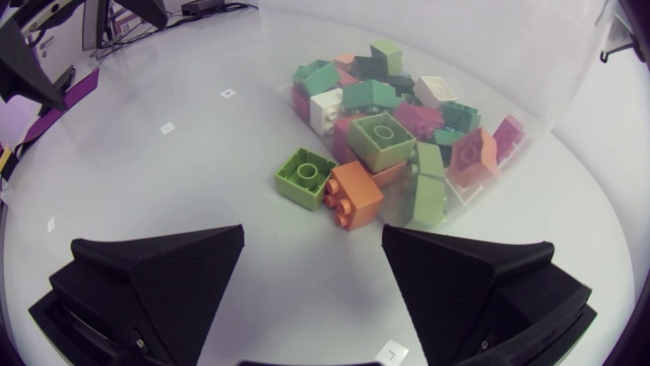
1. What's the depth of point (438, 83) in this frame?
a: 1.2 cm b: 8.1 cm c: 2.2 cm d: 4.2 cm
b
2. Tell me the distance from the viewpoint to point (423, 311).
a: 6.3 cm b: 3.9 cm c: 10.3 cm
a
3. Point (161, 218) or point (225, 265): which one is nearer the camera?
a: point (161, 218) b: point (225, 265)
b
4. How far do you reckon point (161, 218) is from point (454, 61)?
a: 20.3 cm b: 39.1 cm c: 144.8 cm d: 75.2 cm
a
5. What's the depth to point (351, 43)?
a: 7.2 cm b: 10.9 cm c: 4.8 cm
b
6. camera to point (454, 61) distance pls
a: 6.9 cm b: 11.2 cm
a
